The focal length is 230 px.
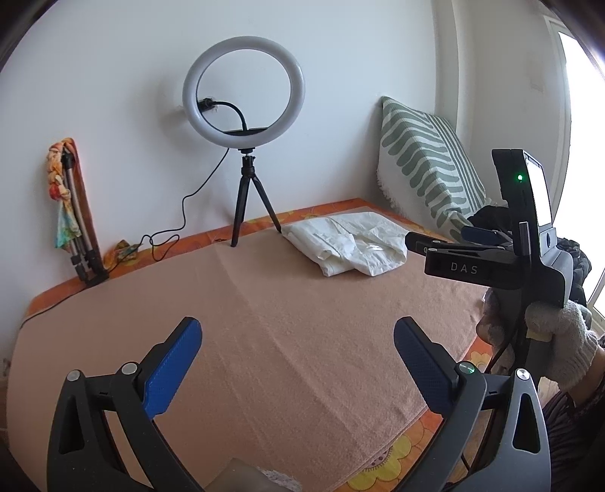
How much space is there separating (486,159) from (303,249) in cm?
124.4

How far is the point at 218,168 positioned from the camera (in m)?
0.511

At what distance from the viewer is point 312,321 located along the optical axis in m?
0.325

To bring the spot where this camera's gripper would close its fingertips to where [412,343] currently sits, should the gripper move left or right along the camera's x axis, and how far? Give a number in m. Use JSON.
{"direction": "right", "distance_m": 0.048}

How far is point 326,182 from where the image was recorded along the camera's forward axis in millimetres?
713

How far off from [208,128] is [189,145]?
87 mm

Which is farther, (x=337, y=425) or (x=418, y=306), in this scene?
(x=418, y=306)

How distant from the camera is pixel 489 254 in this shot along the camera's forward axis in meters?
0.109

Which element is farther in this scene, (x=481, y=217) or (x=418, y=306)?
(x=481, y=217)

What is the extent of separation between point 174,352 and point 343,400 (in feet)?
0.695

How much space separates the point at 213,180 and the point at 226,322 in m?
0.357

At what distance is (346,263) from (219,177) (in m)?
0.360

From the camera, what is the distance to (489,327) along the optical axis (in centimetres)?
11.8

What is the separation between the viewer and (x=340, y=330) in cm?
31.2

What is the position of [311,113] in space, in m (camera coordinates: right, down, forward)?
(0.038, -0.385, 0.568)

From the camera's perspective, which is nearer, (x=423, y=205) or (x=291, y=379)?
(x=291, y=379)

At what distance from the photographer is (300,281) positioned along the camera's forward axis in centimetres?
40.8

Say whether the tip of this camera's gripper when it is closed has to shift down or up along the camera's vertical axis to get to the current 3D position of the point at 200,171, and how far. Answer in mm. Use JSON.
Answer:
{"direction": "up", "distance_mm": 222}

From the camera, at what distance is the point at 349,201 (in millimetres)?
786

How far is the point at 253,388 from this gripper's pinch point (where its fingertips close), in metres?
0.163

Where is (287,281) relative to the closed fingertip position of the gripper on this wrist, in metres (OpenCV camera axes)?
(-0.018, 0.018, 0.277)

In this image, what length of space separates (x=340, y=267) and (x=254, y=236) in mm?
227

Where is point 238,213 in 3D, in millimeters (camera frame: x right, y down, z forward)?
(-131, -83, 492)

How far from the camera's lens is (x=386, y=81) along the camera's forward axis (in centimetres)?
63.8

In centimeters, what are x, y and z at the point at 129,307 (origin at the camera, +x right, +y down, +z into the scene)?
(-30.0, 9.9, 32.7)

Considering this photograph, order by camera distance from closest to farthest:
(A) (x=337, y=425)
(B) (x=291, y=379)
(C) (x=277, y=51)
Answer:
(A) (x=337, y=425) → (B) (x=291, y=379) → (C) (x=277, y=51)

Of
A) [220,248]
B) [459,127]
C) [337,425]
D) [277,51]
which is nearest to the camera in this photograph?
[337,425]
